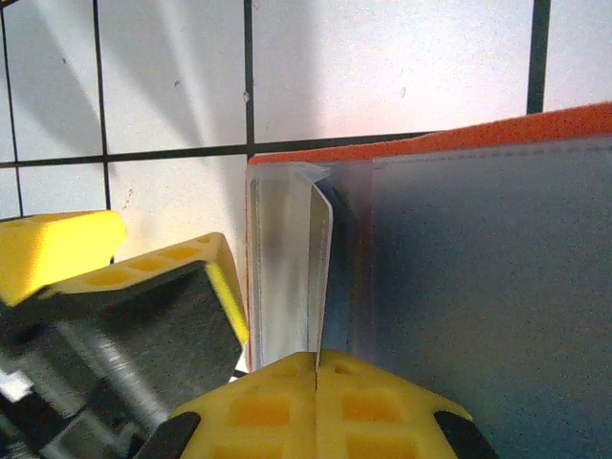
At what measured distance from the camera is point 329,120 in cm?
13.6

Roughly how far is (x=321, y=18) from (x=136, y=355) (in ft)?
0.402

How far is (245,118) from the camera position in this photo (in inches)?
6.07

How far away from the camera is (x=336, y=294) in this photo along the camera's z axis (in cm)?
11.8

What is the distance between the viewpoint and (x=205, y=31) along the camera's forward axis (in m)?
0.160

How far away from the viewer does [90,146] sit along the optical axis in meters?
0.210

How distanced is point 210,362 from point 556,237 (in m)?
0.095

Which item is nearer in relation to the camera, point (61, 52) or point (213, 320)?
point (213, 320)

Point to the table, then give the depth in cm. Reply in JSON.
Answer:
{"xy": [382, 67], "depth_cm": 12.4}

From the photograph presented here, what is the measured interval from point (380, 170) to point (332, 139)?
36 mm

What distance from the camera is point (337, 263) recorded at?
0.390 feet

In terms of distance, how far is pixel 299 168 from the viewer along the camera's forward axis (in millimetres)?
126

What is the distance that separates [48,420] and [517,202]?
11.5 cm

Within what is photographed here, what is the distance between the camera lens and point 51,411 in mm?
85

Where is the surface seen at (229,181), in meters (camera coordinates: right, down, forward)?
(-0.033, -0.022, 0.162)

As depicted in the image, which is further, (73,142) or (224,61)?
(73,142)

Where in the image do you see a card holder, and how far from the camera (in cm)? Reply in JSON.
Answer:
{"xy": [459, 287], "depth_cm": 9.2}

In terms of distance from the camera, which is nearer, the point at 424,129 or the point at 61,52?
the point at 424,129

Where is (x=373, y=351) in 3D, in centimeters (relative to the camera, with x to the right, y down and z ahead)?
(2.0, 3.5, 11.4)
